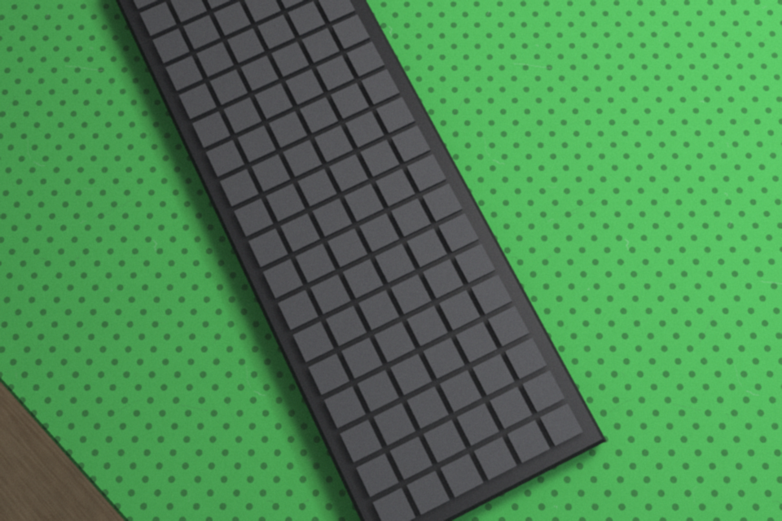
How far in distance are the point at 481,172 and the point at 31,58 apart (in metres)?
0.272

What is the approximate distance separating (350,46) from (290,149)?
0.230ft

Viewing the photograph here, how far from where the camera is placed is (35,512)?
3.965 ft

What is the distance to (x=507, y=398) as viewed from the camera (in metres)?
0.507

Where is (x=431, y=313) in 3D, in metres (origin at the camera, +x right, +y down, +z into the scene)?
(0.021, 0.028, 0.519)

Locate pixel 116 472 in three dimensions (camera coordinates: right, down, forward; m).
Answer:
(-0.143, 0.111, 0.517)

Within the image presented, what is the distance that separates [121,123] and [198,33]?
6.8 cm

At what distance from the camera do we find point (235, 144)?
0.549 meters

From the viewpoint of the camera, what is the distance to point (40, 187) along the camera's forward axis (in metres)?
0.559

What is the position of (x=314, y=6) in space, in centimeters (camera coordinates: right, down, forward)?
(-4.4, -14.5, 56.6)

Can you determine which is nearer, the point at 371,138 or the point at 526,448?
the point at 526,448

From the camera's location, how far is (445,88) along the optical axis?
571 millimetres

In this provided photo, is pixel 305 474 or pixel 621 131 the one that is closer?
pixel 305 474

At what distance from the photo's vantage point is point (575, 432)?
1.648ft

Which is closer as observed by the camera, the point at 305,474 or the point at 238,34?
the point at 305,474

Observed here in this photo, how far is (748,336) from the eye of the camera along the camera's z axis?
1.742 feet

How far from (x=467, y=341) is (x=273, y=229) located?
0.398 ft

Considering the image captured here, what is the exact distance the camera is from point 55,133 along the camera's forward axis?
567mm

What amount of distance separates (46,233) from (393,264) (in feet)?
0.644

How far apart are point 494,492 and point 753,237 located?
0.202 metres

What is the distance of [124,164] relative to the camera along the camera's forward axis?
0.562 metres
